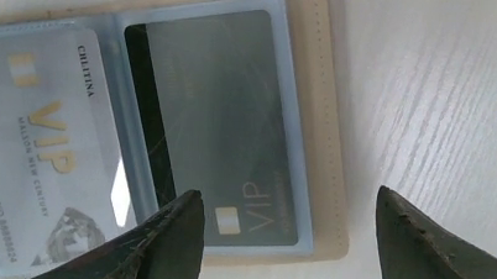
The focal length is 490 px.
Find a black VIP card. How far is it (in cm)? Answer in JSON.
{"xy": [205, 72], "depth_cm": 18.3}
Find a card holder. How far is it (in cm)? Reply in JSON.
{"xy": [249, 137], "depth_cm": 18.7}
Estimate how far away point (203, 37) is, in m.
0.181
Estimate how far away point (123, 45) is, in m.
0.180
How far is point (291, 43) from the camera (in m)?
0.182
